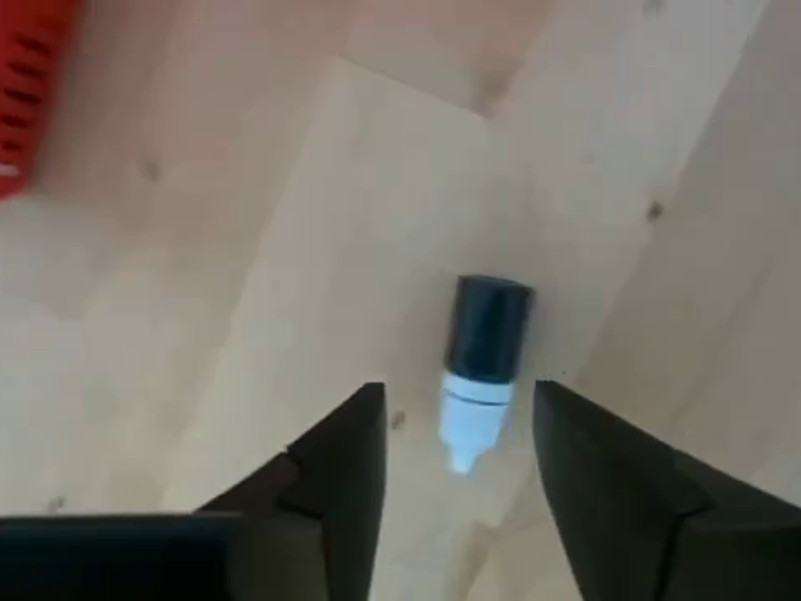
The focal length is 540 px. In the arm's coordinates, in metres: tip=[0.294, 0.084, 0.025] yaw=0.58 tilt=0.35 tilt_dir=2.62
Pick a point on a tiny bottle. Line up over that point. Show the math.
Tiny bottle: at (481, 363)
Where the gripper would land: (462, 385)
Error right in the picture ≈ 0.004 m
Error up in the picture ≈ 0.006 m
Picture right, in the arm's axes = (cos(yaw), sin(yaw)) = (cos(0.58), sin(0.58)) = (0.836, 0.548)
Picture up, in the arm's axes = (-sin(yaw), cos(yaw)) = (-0.548, 0.836)
Move = error right × picture right + error up × picture up = 0.004 × (0.836, 0.548) + 0.006 × (-0.548, 0.836) = (0.000, 0.007) m
Target = tip + move = (0.294, 0.084) + (0.000, 0.007) = (0.294, 0.091) m
Distance to move = √(0.000² + 0.007²) = 0.007 m
Lined up already (within 0.02 m)? 0.007 < 0.02, so yes
